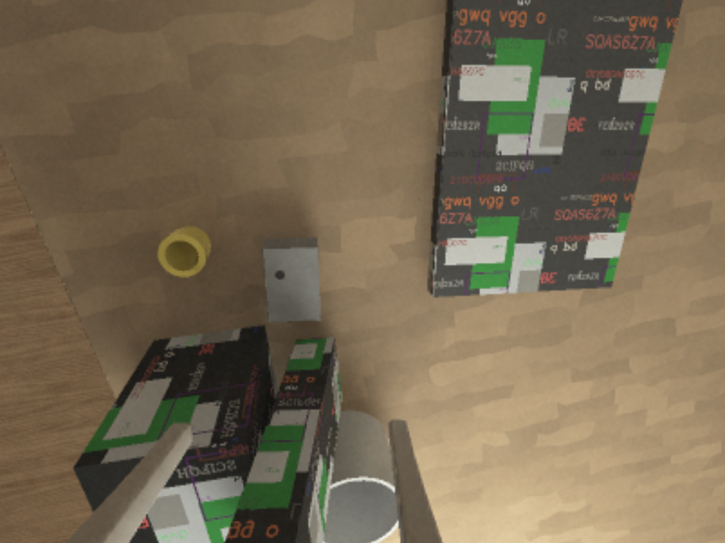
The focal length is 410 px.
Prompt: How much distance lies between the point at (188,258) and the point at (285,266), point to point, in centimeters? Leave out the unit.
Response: 7.5

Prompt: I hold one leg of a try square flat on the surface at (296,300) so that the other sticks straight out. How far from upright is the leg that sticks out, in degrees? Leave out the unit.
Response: 0

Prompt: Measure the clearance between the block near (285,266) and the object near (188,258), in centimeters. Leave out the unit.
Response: 3.9

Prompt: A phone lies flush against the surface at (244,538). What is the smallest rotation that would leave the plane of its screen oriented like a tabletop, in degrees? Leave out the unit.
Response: 90

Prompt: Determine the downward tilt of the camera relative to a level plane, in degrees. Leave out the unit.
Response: 67

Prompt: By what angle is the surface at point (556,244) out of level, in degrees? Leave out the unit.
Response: 0

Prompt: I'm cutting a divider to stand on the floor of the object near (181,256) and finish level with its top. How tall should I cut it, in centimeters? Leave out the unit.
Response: 2.6

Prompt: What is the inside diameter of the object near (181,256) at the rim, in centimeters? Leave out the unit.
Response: 2.2

